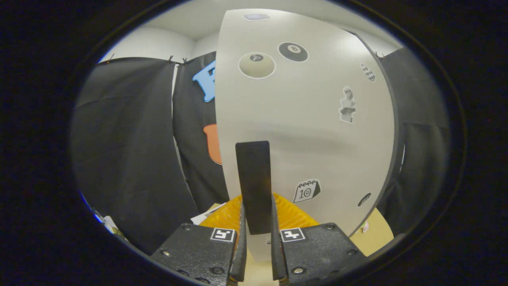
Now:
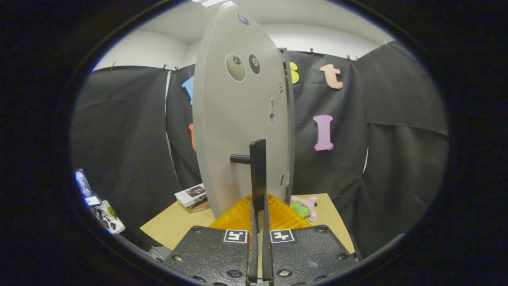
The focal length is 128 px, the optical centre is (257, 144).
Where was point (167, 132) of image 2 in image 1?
[176, 135]
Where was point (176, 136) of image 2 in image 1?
[187, 139]
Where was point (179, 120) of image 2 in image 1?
[191, 122]
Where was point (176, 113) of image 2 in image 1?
[185, 116]
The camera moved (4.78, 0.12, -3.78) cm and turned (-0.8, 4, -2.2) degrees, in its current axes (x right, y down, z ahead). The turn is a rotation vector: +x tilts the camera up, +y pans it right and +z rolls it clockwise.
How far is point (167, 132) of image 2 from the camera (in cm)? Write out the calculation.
Match in image 1: (176, 135)
Lens distortion: too large to triangulate
Estimated depth: about 76.8 cm
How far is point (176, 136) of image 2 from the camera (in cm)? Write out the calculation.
Match in image 1: (187, 139)
Lens distortion: too large to triangulate
Estimated depth: about 76.0 cm
